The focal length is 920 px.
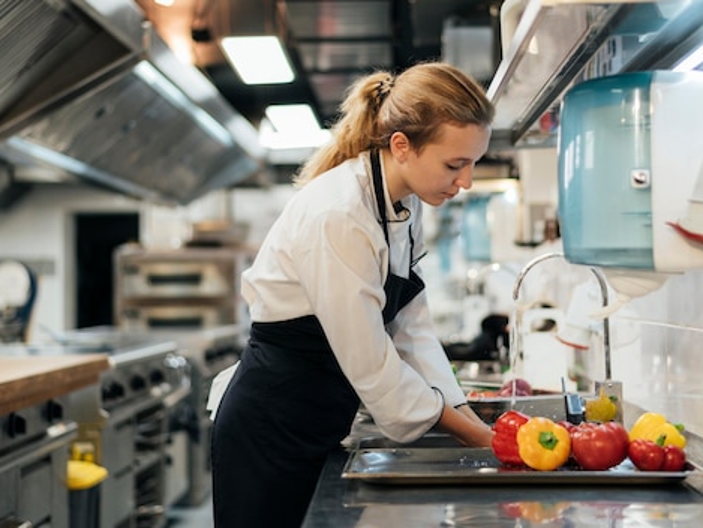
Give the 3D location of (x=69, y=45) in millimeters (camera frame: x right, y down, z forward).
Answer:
(-1064, -823, 3471)

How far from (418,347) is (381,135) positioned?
54cm

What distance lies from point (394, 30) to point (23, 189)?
6381mm

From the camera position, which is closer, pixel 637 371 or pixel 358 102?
pixel 358 102

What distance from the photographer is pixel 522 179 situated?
408 cm

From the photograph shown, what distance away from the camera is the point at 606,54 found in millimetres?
1820

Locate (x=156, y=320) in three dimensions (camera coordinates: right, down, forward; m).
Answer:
(-1.62, 0.47, 7.63)

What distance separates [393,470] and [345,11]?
318 centimetres

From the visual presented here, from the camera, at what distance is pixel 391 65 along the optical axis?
5955mm

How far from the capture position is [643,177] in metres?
1.67

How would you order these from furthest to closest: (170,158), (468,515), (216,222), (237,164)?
(216,222) > (237,164) > (170,158) > (468,515)

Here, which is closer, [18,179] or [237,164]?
[237,164]

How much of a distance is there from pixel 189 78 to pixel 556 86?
9.46 feet

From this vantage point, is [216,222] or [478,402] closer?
[478,402]

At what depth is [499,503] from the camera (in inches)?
58.6

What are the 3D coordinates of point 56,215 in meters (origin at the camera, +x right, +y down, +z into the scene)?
(-3.31, -0.55, 10.30)

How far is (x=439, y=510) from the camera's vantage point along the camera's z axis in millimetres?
1436

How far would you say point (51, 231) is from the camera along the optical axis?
1029 centimetres

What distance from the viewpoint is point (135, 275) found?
7.66 metres

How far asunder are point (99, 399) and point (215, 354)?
101 inches

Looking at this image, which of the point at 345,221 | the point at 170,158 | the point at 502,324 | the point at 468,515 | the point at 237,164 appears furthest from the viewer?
the point at 237,164

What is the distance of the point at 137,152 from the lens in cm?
518

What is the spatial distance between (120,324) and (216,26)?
3906 millimetres
